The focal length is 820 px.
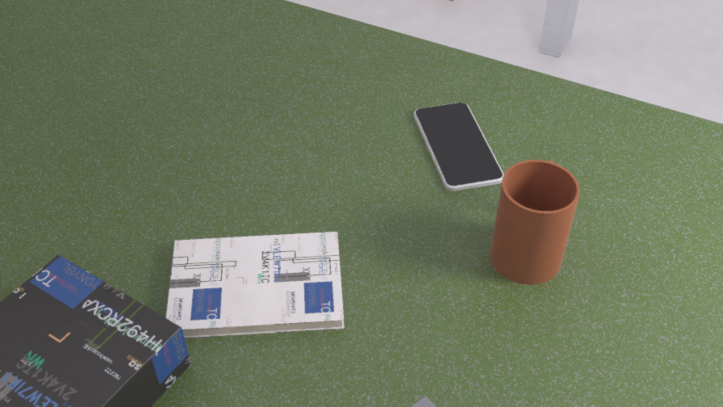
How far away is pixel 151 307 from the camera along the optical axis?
0.874 metres

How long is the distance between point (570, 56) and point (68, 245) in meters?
2.194

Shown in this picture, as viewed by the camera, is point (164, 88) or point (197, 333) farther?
point (164, 88)

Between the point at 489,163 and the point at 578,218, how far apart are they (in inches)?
5.10

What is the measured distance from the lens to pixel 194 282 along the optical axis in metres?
0.879

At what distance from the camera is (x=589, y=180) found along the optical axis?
1.012m

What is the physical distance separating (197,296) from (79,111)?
38.7cm

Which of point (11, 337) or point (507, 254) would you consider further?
point (507, 254)

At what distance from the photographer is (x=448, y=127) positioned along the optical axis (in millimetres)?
1071

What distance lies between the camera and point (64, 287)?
2.661 ft

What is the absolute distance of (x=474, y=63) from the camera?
1.184m

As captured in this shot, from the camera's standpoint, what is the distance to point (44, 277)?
0.821 meters

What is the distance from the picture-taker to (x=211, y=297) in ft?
2.836

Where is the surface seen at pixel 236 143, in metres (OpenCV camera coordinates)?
(-0.161, -0.077, 1.060)

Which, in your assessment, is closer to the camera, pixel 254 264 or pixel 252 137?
pixel 254 264

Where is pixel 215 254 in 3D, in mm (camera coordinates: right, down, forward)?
(-160, 56, 906)

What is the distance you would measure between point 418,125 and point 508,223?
0.889ft

